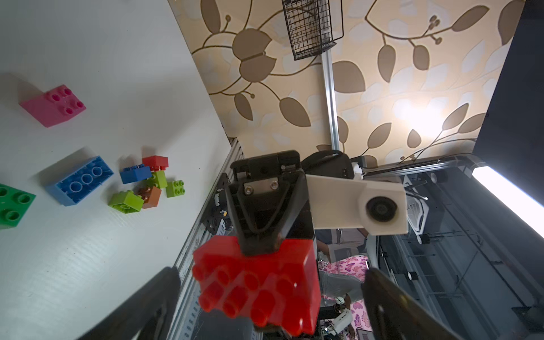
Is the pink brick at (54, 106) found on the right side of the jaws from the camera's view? no
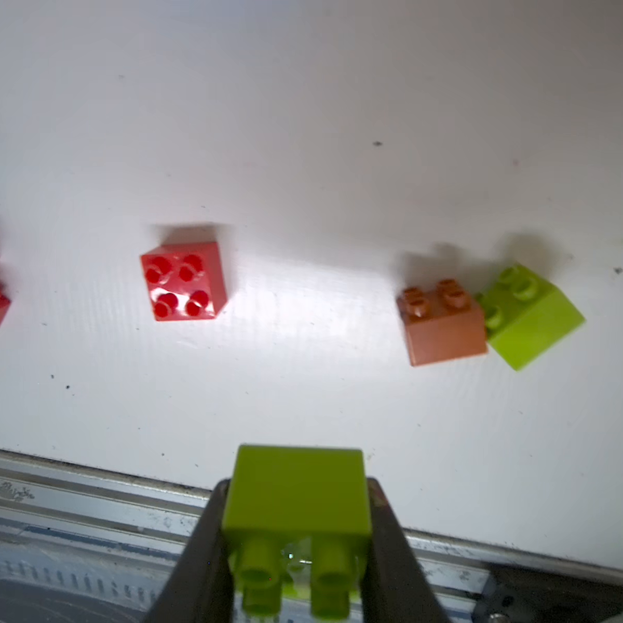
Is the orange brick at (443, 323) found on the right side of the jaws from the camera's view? yes
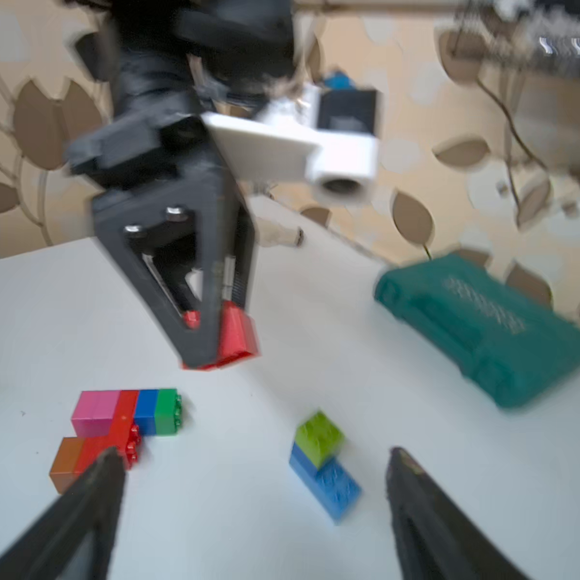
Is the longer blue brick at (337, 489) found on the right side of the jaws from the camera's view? yes
